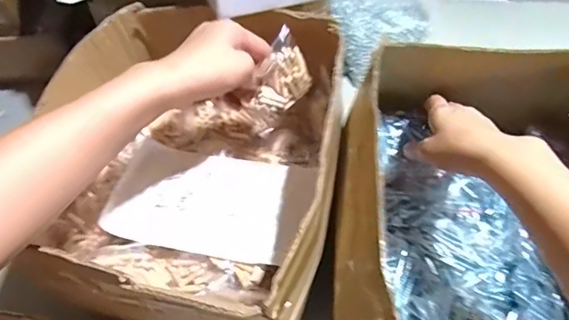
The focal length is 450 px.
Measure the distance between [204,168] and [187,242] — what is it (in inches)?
3.58

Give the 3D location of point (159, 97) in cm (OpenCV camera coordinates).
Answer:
(-10.4, -5.2, 37.3)

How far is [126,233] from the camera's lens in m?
0.484

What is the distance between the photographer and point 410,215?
1.708 ft

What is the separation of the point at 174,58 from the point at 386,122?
28.0 centimetres

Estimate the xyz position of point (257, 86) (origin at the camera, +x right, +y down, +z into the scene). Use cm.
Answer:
(-2.9, -8.0, 48.4)

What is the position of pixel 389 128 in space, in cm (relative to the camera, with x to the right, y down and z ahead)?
(12.9, -3.8, 55.1)

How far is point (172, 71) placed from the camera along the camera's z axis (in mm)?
384

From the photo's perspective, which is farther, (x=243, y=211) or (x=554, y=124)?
(x=554, y=124)

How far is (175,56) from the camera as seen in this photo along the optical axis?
0.396 m

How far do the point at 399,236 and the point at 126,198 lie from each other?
1.034 feet

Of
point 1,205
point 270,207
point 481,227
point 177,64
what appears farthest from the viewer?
point 481,227

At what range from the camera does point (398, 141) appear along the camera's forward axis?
0.549m

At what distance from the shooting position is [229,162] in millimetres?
533

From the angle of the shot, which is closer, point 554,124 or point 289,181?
point 289,181

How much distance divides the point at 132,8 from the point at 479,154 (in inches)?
15.15

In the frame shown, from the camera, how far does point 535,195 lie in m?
0.330

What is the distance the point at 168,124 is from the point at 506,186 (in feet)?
1.308

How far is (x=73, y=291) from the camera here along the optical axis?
41.8 centimetres

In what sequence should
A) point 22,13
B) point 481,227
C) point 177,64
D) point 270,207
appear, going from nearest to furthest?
point 177,64 < point 270,207 < point 481,227 < point 22,13

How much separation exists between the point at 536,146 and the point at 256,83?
27.1 cm

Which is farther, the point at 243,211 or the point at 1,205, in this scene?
the point at 243,211

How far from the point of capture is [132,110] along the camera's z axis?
0.362 meters
